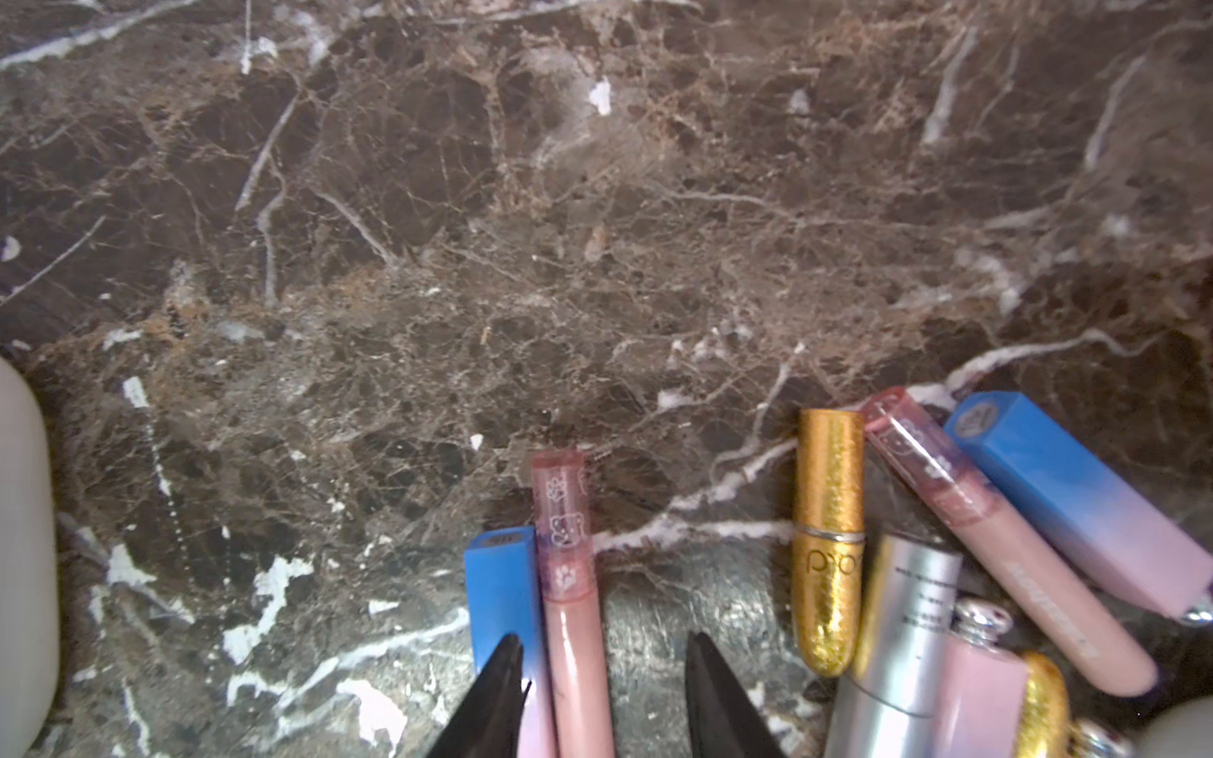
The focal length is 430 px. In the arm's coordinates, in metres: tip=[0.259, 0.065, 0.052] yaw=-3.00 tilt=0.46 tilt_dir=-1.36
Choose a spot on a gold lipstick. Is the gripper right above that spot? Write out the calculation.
Gold lipstick: pixel (827, 541)
Going straight down, the gripper lands at: (610, 541)
Error right in the picture ≈ 0.066 m
Error up in the picture ≈ 0.007 m
Picture right, in the arm's axes = (cos(yaw), sin(yaw)) = (cos(-3.00), sin(-3.00)) = (-0.990, -0.141)
Picture up, in the arm's axes = (-sin(yaw), cos(yaw)) = (0.141, -0.990)
Move = error right · picture right + error up · picture up = 0.066 · (-0.990, -0.141) + 0.007 · (0.141, -0.990) = (-0.064, -0.016) m
Goal = tip + move = (0.259, 0.065) + (-0.064, -0.016) = (0.195, 0.049) m
Length of the move = √((-0.064)² + (-0.016)²) = 0.066 m
Lined up (within 0.02 m)? 0.066 ≥ 0.02, so no
